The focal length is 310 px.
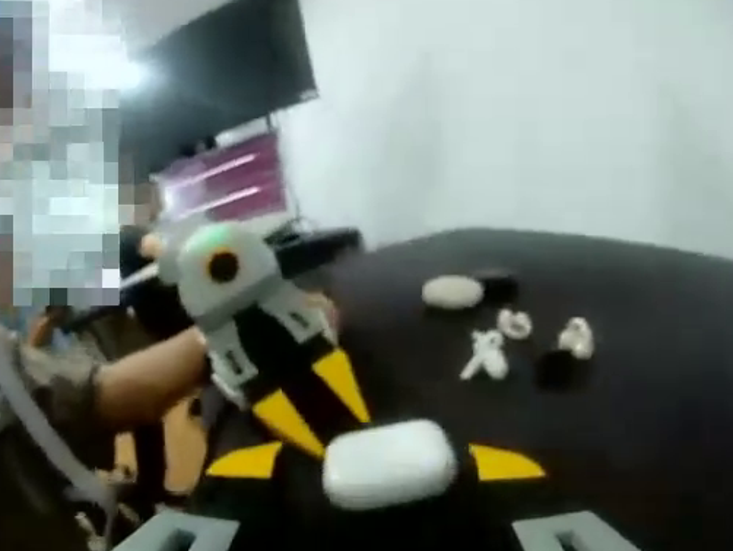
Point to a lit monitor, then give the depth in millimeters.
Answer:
(221, 181), 697 millimeters

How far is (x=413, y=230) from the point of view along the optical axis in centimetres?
108.4

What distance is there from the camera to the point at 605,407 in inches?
4.88

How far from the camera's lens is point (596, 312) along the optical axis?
0.227m

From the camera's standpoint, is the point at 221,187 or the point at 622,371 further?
the point at 221,187

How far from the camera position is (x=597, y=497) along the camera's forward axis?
0.250ft

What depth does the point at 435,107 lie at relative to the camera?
31.76 inches

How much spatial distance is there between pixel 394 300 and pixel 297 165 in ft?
5.684

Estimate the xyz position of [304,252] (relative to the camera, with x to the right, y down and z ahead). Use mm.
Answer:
(-267, -103, 1318)

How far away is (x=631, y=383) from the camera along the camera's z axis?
0.430ft

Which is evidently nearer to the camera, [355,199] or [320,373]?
[320,373]

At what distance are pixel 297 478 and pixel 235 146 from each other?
757mm

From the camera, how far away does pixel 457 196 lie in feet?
2.821

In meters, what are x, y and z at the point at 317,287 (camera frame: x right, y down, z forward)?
(-0.083, 0.019, 0.520)

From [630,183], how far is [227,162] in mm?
895

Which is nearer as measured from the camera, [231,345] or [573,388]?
[573,388]

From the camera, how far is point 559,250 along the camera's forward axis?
17.57 inches
